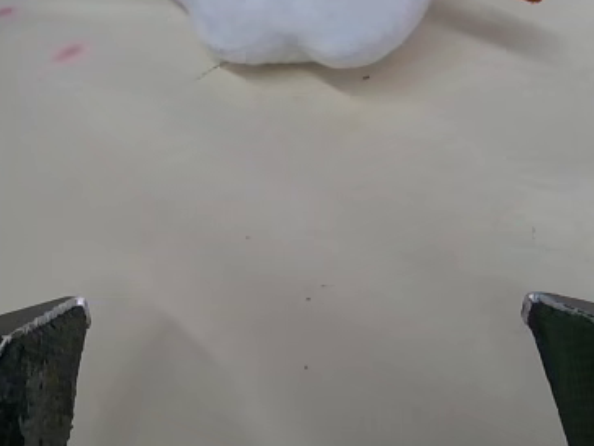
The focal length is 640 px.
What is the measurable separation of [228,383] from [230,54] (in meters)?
0.103

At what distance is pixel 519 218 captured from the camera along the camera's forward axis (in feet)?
0.487

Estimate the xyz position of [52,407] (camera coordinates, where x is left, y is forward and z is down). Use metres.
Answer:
(0.032, 0.080, 0.024)

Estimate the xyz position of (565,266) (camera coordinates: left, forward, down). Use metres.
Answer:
(-0.056, 0.137, 0.009)

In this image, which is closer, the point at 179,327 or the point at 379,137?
the point at 179,327

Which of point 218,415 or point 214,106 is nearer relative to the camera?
point 218,415

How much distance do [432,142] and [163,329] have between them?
8.4cm

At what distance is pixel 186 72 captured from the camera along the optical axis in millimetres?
191

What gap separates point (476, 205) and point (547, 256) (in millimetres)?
20

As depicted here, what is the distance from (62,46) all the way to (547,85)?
0.147 m

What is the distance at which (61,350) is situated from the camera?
0.085 metres

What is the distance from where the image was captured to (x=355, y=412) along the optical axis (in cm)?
11.6

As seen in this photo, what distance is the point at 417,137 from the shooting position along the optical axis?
16.9cm

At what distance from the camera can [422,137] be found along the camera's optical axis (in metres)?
0.169

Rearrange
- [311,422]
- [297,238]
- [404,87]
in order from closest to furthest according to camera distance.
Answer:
[311,422], [297,238], [404,87]

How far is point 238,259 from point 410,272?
38 millimetres

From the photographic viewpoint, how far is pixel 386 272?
0.139 m

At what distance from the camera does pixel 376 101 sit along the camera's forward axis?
0.589 feet

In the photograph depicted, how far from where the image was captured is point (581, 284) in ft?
0.436

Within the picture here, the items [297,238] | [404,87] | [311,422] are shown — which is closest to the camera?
[311,422]

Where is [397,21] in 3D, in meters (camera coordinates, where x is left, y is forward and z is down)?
(-0.025, 0.168, -0.050)

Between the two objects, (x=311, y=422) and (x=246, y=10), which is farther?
(x=246, y=10)
